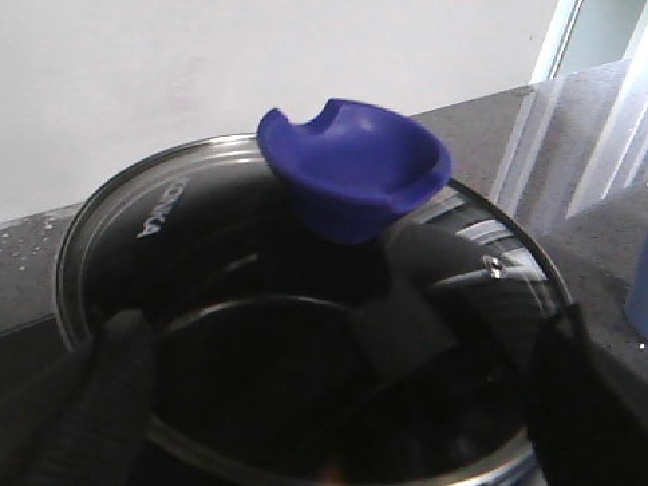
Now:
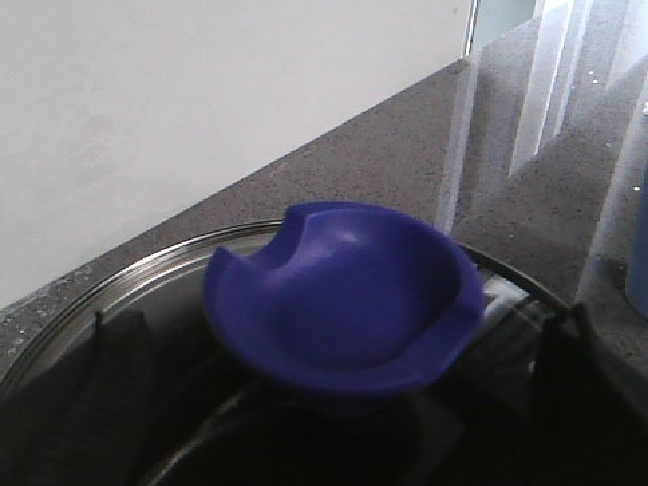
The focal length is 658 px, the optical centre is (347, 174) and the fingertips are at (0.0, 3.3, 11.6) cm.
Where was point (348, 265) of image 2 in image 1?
[362, 144]
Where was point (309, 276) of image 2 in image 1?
[333, 144]
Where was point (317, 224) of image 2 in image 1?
[348, 114]
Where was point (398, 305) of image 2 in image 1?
[389, 174]
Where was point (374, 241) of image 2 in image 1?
[383, 132]
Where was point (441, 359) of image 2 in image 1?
[405, 201]
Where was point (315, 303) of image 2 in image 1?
[333, 160]
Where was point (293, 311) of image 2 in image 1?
[316, 160]
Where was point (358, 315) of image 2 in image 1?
[360, 173]
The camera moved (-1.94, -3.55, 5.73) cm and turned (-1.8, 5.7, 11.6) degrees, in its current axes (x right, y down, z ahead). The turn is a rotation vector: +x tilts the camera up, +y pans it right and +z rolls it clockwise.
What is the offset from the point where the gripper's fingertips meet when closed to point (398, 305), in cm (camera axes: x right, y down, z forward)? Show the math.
Match in image 1: (389, 174)
Lens distortion: small
Without the rotation = (389, 174) rotated by (1.8, -5.7, -11.6) degrees = (321, 152)
Parallax in y = 152 − 305 = -153 px
Pixels from centre = 152 − 174 = -22 px
Depth = (focal length × move down − pixels from centre × move ahead) / parallax = (658 × (-3.55) − (-22) × 5.73) / (-153) = (-2335.9 − (-126.06)) / (-153) = -2209.84 / (-153) = 14.4 cm
Right of the camera = (x − centre x) × depth / focal length = (398 − 347) × 14.4 / 658 = 1.1 cm
Down from the camera = (y − centre y) × depth / focal length = (305 − 174) × 14.4 / 658 = 2.9 cm
From the fingertips = (right, down, depth) − fingertips = (1.1, 2.9, 14.4) − (0.0, 3.3, 11.6) = (1.1, -0.4, 2.8) cm
Between the fingers? no
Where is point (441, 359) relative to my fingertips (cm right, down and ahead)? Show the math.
Match in image 1: (405, 201)
Lens distortion: small
Without the rotation = (405, 201) rotated by (1.8, -5.7, -11.6) degrees = (342, 175)
Parallax in y = 175 − 359 = -184 px
Pixels from centre = 175 − 174 = 1 px
Depth = (focal length × move down − pixels from centre × move ahead) / parallax = (658 × (-3.55) − 1 × 5.73) / (-184) = (-2335.9 − 5.73) / (-184) = -2341.63 / (-184) = 12.7 cm
Right of the camera = (x − centre x) × depth / focal length = (441 − 347) × 12.7 / 658 = 1.8 cm
Down from the camera = (y − centre y) × depth / focal length = (359 − 174) × 12.7 / 658 = 3.6 cm
From the fingertips = (right, down, depth) − fingertips = (1.8, 3.6, 12.7) − (0.0, 3.3, 11.6) = (1.8, 0.3, 1.1) cm
Between the fingers? maybe
